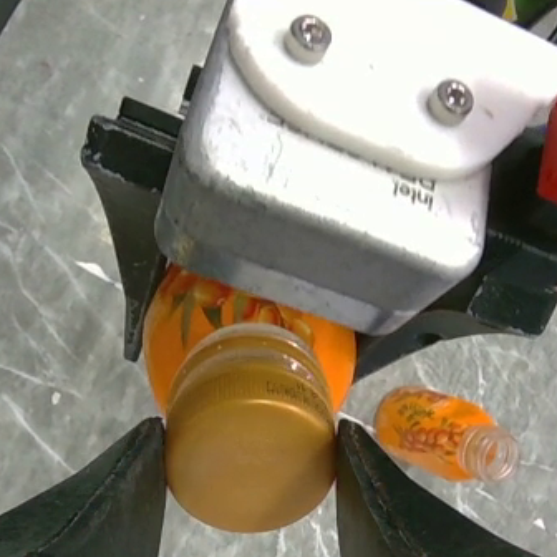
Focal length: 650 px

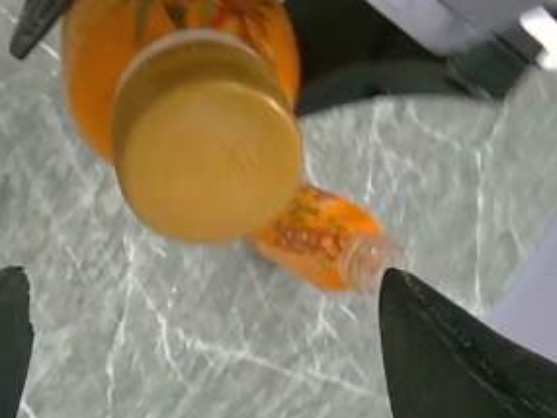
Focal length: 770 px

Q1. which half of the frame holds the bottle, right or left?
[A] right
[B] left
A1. B

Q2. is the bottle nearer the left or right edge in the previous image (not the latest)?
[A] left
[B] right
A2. B

